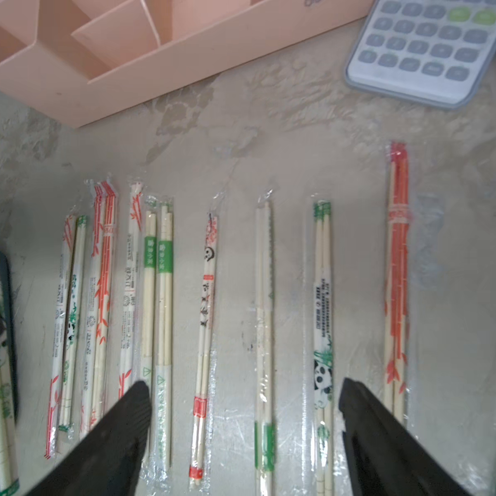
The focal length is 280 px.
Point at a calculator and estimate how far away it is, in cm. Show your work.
Position in the image: (427, 44)
Edges: (364, 28), (491, 56)
Size in pixels = sqrt((491 - 364)**2 + (56 - 28)**2) = 130 px
Physical size ~ 8.1 cm
Distance = focal length * physical size / size in pixels = 280 * 8.1 / 130 = 17.4 cm
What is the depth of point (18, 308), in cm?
33.3
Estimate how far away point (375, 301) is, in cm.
18.7
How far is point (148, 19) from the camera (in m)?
0.238
